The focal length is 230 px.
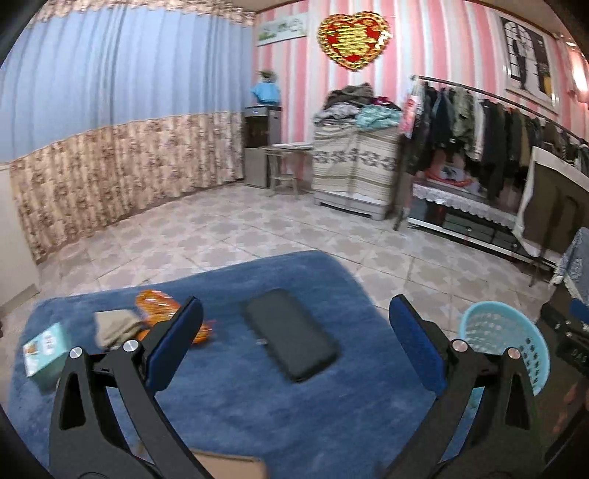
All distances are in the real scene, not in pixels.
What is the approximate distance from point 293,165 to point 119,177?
196.0 centimetres

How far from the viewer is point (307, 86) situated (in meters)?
2.266

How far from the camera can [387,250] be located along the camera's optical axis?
4.970 ft

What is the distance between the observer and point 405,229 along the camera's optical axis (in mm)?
1835

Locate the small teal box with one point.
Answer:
(44, 352)

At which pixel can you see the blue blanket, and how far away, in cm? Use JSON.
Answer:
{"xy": [258, 405], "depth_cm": 20.7}

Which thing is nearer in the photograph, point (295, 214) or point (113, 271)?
point (113, 271)

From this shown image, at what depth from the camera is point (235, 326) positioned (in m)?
0.314

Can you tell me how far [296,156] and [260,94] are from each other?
0.923m

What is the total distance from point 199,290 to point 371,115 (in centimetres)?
186.1

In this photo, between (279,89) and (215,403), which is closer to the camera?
(215,403)

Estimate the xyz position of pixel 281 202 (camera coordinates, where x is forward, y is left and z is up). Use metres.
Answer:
(2.322, 0.133, 0.328)

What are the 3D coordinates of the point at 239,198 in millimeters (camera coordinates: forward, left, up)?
(2413, 598, 397)

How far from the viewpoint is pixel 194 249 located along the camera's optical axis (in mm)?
1461

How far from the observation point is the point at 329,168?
6.641 ft

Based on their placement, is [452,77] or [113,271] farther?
[452,77]

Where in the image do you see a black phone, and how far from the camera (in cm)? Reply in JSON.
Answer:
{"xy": [291, 334], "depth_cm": 29.2}

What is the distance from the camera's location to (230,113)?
2496 mm

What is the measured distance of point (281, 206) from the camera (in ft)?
7.214

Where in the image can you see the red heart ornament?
(353, 39)

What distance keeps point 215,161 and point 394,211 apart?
2.138m
